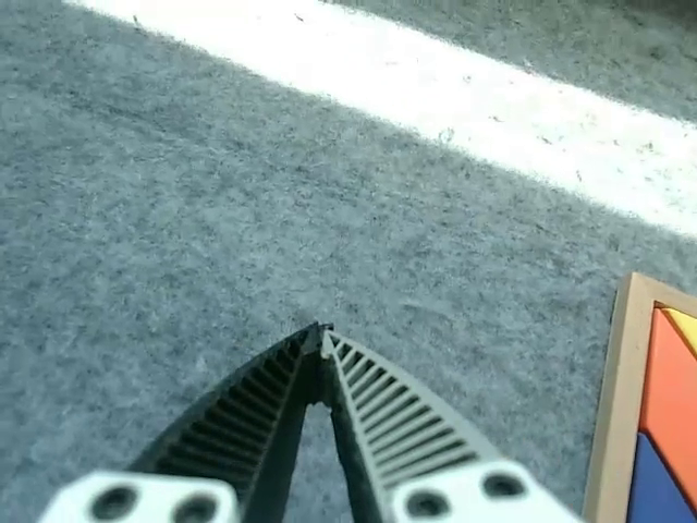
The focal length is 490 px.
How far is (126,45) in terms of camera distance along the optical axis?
217 millimetres

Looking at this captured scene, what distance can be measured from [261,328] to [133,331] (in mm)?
42

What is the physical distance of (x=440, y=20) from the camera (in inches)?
10.06

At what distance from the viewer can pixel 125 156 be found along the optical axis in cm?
19.2

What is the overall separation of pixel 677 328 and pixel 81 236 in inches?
8.77

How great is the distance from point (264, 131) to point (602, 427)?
17.1 cm

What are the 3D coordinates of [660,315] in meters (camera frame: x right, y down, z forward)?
(0.119, 0.020, 0.189)

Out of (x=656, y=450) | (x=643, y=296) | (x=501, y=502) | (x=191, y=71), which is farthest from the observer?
(x=191, y=71)

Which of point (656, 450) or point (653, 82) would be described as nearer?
point (656, 450)

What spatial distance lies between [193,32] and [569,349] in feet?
0.690

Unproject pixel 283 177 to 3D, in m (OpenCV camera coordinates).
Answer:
(-0.026, -0.034, 0.199)

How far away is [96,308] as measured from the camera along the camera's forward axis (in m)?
0.165

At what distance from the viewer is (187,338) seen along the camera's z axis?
0.165 m

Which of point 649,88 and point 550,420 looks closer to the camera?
point 550,420

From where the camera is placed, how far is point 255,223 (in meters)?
0.187

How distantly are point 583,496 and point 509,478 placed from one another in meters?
0.112

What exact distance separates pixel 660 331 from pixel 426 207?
0.327 feet

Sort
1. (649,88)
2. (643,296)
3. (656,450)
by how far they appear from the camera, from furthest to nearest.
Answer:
(649,88)
(643,296)
(656,450)

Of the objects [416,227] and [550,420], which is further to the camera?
[416,227]

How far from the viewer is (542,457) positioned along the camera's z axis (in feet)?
0.547

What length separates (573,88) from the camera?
0.248 m

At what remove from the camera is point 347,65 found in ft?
0.758

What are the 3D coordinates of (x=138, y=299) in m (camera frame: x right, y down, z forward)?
(-0.072, 0.013, 0.169)
